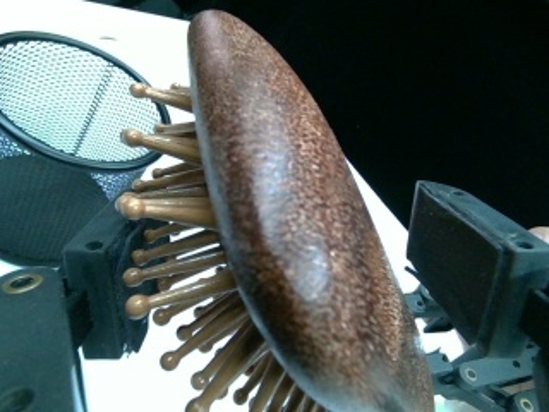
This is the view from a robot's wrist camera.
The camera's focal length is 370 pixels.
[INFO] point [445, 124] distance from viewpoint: 1139 mm
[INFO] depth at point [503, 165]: 1074 mm
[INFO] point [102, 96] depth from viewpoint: 220 mm
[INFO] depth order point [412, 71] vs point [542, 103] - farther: Point [412, 71]
